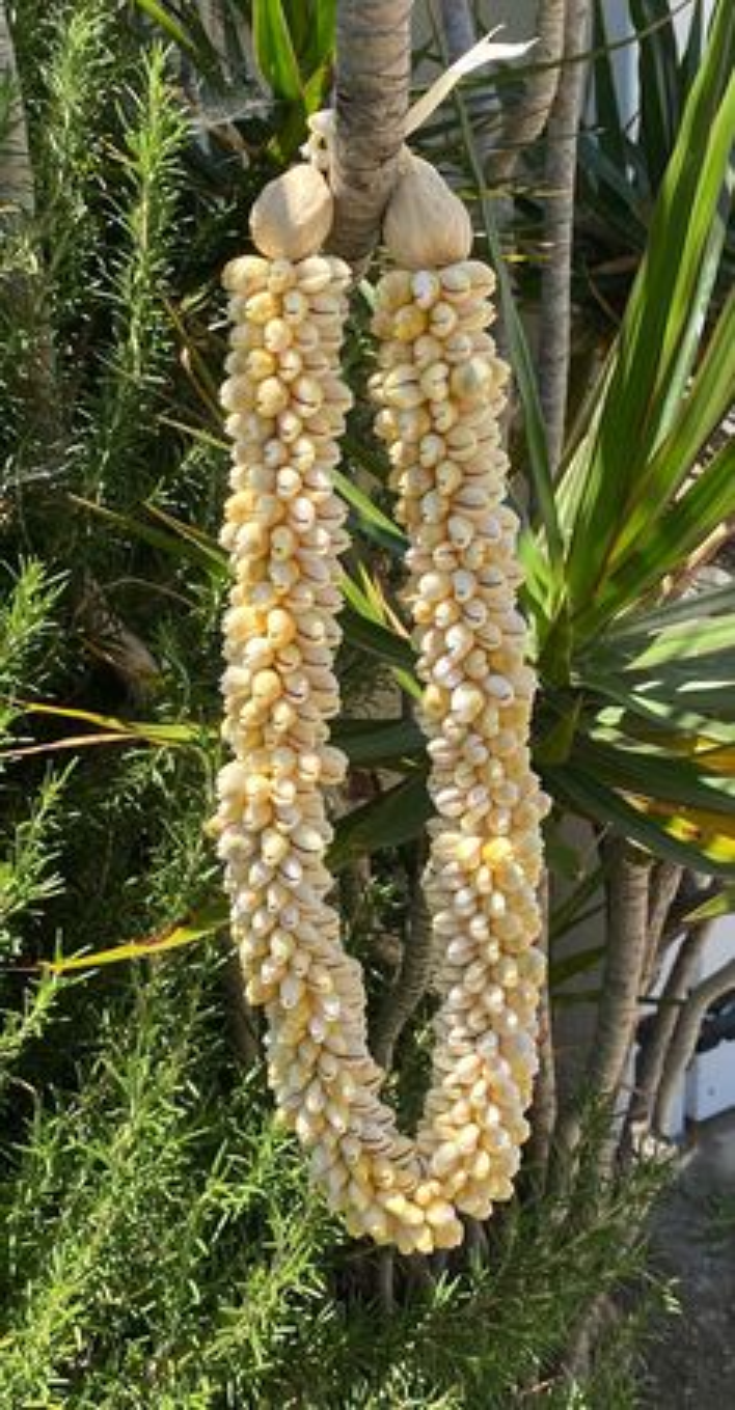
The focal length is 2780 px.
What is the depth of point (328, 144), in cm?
113.9
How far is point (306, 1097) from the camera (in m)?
1.251
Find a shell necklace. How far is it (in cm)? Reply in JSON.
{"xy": [300, 705], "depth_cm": 117.5}
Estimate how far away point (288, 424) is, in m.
1.139
